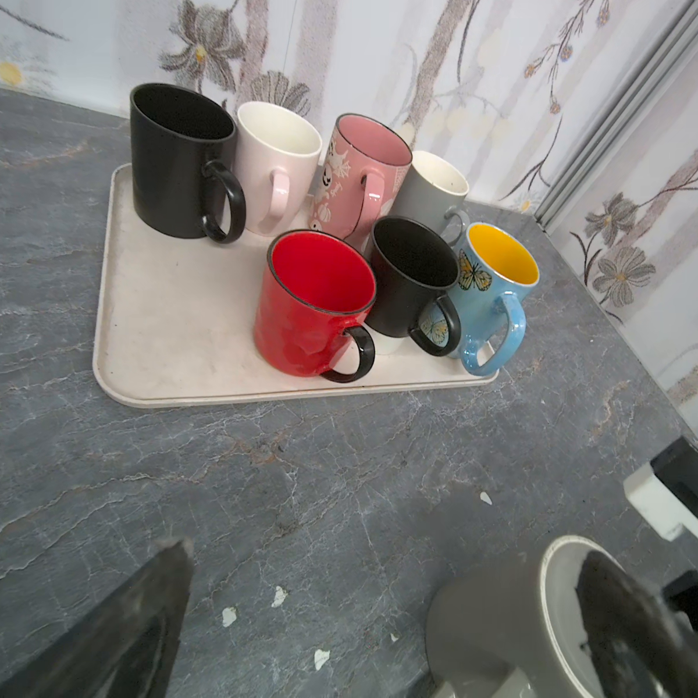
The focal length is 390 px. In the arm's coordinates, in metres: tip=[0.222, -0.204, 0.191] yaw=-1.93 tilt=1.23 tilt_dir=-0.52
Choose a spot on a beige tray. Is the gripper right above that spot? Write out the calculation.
Beige tray: at (163, 314)
Going straight down, the gripper lands at: (241, 657)
Offset right in the image: about -0.112 m
Offset up in the image: about 0.208 m
Image right, in the arm's axes = (cos(yaw), sin(yaw)) = (cos(-1.93), sin(-1.93)) = (-0.352, -0.936)
Image up, in the arm's axes = (-sin(yaw), cos(yaw)) = (0.936, -0.352)
Move = offset right * image right + offset up * image up = -0.112 * (-0.352, -0.936) + 0.208 * (0.936, -0.352) = (0.234, 0.032) m
Target = tip + move = (0.222, -0.204) + (0.234, 0.032) = (0.456, -0.172) m
Distance to move = sqrt(0.234^2 + 0.032^2) = 0.236 m
Lined up (within 0.02 m)? 0.236 >= 0.02, so no
